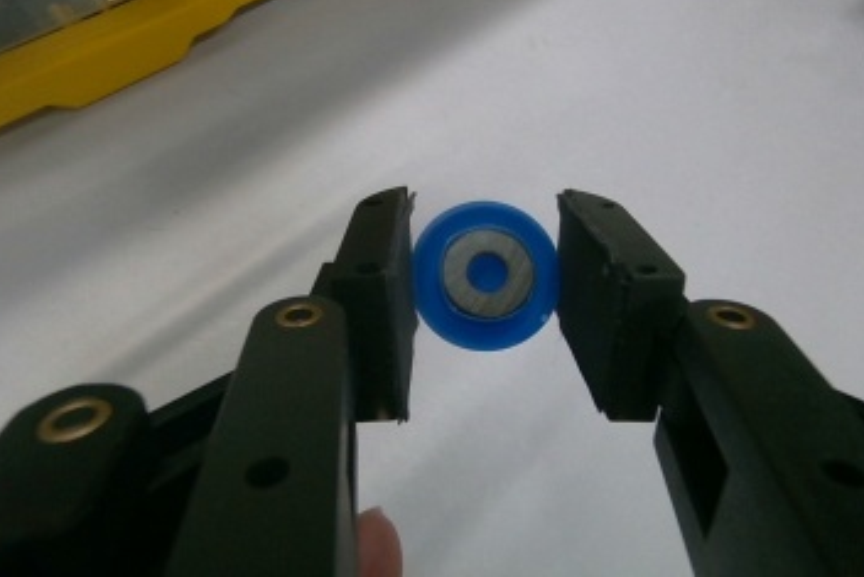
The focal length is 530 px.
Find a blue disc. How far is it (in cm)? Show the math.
Pixel: (474, 332)
Endpoints: (487, 202), (487, 349)
Size in pixels = 349 − 202 = 147 px
Actual size ≈ 2.7 cm
Depth = focal length × actual size ÷ size in pixels = 530 × 2.7 ÷ 147 = 9.7 cm
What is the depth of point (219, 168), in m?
0.219
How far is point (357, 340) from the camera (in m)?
0.085
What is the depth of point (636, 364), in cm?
8.6
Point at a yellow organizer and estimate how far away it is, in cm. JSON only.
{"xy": [104, 52], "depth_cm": 21.1}
